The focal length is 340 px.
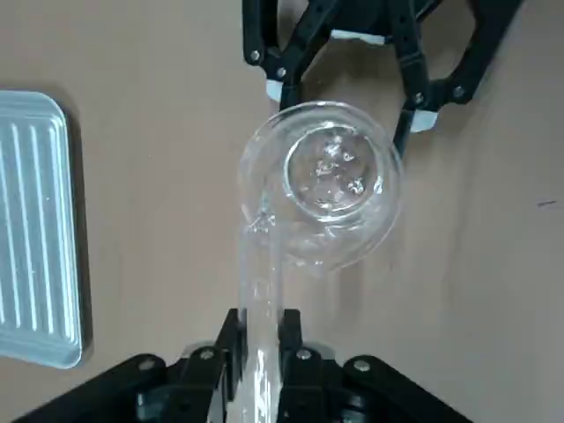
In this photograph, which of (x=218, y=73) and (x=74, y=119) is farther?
(x=74, y=119)

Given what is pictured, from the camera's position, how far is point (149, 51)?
0.862 feet

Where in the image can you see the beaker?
(321, 191)

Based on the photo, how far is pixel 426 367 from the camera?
269 millimetres

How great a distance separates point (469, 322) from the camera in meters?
0.25

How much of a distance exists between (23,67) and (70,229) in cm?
14.2

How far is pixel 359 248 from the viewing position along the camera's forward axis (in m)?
0.18

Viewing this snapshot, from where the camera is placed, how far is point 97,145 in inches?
11.38

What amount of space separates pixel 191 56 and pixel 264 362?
22.3 cm

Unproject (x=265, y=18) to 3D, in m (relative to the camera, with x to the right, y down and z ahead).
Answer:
(-0.011, -0.118, 0.201)

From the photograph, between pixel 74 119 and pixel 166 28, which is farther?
pixel 74 119

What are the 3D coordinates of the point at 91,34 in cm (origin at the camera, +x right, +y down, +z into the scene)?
(-15.3, -14.5, 27.0)

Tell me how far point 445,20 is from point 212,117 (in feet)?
0.56

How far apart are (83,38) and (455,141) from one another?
29.5 cm

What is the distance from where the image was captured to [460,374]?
0.867 feet

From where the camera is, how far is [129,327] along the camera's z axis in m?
0.32

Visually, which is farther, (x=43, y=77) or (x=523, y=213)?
(x=43, y=77)

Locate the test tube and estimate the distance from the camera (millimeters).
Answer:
(259,299), 142 millimeters

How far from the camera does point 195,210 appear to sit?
0.926 ft
